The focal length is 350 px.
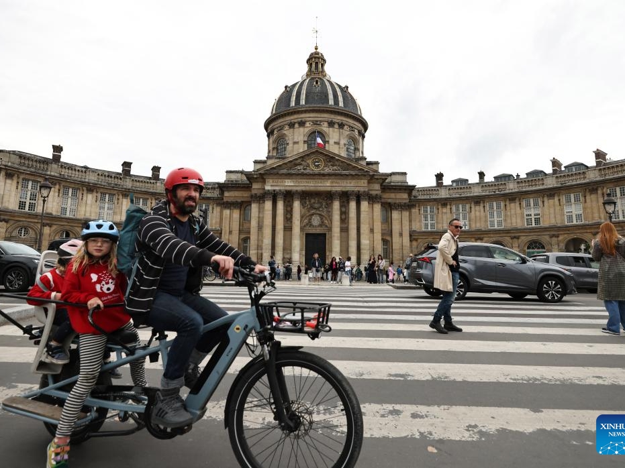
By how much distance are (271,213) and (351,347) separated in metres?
31.3

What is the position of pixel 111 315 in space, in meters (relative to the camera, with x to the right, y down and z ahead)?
(-1.37, 0.55, 2.37)

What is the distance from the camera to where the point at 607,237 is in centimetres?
646

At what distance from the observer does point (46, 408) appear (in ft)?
7.72

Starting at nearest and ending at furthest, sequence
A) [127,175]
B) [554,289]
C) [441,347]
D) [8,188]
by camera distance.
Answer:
[441,347] < [554,289] < [8,188] < [127,175]

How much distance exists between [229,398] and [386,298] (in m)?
10.2

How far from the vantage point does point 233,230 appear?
3860 centimetres

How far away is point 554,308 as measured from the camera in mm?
9385

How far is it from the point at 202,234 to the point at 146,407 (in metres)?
1.29

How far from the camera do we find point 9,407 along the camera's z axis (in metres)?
2.30

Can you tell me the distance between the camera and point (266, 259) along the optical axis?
34609 mm

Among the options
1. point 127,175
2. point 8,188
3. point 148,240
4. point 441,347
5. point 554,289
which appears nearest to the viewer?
point 148,240

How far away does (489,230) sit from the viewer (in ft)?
138

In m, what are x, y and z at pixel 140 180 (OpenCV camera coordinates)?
(-21.78, -6.85, 44.29)

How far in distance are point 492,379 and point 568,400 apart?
2.26ft

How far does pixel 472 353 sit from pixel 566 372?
3.40 feet

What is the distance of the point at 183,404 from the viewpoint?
221 centimetres

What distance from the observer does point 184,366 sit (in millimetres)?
2214

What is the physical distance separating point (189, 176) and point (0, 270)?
481 inches

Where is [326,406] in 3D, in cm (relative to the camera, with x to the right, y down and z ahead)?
(8, 100, 205)

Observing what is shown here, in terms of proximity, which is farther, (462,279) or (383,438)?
(462,279)

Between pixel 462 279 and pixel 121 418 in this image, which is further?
pixel 462 279

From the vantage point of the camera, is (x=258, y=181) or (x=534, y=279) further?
(x=258, y=181)
